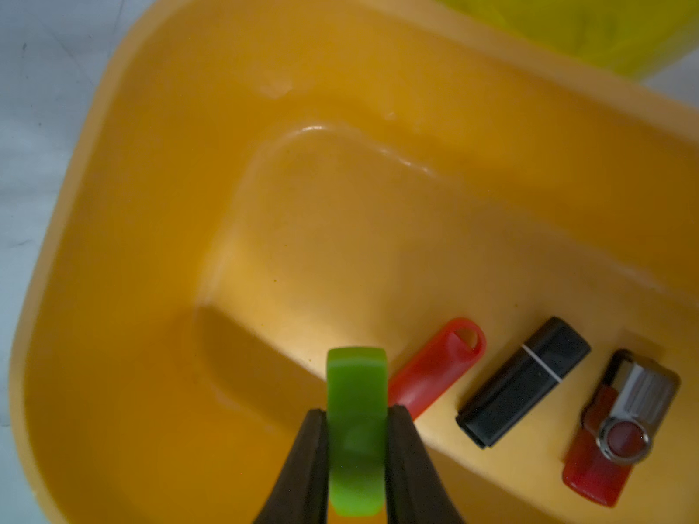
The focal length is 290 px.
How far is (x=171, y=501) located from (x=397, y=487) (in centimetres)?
8.0

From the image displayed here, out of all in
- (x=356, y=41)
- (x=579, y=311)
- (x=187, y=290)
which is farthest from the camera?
(x=187, y=290)

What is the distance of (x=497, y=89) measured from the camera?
0.243 feet

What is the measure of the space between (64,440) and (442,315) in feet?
0.462

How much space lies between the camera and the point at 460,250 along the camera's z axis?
0.411ft

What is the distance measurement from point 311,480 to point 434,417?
0.080 metres

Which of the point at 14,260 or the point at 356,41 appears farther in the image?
the point at 14,260

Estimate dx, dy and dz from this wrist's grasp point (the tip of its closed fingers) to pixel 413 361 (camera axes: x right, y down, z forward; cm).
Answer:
(2.5, -1.0, 3.0)

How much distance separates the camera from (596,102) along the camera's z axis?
0.063m

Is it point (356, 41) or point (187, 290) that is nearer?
point (356, 41)

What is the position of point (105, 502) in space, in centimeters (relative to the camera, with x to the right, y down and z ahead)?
(-7.5, 6.9, 9.2)

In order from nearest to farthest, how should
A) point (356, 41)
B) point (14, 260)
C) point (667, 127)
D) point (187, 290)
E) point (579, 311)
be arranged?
point (667, 127)
point (356, 41)
point (579, 311)
point (187, 290)
point (14, 260)

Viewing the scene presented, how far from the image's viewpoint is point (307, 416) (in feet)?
0.289

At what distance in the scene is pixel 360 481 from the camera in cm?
8.4

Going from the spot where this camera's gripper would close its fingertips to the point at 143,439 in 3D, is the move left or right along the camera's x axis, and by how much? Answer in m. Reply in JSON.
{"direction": "left", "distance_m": 0.079}

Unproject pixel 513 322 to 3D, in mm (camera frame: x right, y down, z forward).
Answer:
(69, 24, 123)

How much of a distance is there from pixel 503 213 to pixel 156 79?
0.129 m

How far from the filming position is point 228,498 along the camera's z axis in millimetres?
108

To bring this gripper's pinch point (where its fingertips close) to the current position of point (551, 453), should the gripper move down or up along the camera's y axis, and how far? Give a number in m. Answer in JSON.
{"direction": "down", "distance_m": 0.026}

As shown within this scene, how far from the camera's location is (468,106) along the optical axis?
0.279 feet

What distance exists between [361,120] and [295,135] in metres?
0.032

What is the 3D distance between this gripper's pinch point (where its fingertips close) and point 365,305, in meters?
0.049

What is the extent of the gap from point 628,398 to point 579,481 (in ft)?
0.118

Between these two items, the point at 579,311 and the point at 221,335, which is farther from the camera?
the point at 221,335

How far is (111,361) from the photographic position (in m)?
0.118

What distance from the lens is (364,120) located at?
0.411 ft

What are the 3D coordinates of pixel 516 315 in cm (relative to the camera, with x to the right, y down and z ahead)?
(7.0, 2.1, 12.3)
